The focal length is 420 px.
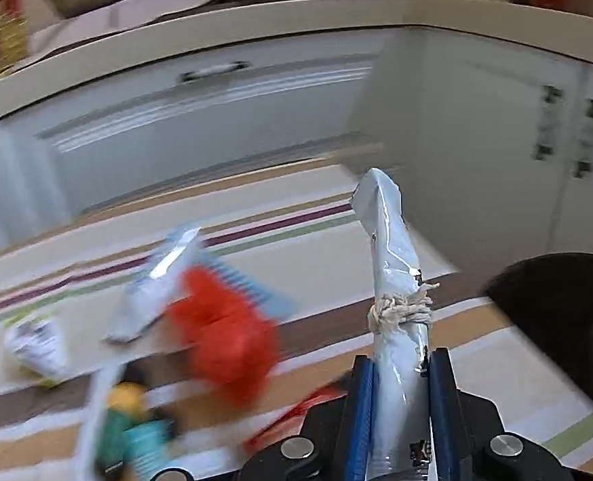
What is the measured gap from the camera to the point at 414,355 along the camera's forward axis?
0.113m

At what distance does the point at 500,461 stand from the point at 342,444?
32 millimetres

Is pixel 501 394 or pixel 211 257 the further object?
pixel 211 257

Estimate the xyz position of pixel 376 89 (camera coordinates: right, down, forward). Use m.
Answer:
(0.150, -0.308, 0.791)

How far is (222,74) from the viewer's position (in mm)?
681

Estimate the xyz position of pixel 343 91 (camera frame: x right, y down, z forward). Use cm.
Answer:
(8.1, -29.0, 77.2)

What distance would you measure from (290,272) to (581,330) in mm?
334

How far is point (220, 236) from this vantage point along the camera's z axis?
1.168ft

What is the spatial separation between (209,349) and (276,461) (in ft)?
0.433

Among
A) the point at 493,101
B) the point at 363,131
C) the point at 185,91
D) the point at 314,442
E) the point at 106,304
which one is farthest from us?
the point at 363,131

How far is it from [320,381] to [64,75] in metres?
0.638

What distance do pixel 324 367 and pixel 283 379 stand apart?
2.4 cm

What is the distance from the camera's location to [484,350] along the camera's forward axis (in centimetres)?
21.1

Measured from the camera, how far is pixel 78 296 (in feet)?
1.030

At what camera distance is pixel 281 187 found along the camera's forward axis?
422 millimetres

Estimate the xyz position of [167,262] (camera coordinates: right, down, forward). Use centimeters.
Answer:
(-9.4, 1.5, 29.1)

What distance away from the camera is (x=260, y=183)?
17.24 inches

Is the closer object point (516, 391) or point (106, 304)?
point (516, 391)

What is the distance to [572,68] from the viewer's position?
0.444 metres

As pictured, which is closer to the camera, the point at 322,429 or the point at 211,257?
the point at 322,429

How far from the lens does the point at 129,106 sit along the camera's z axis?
652 millimetres

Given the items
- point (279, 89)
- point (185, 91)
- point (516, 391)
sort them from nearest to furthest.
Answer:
point (516, 391)
point (185, 91)
point (279, 89)

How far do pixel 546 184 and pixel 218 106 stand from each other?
0.568 m
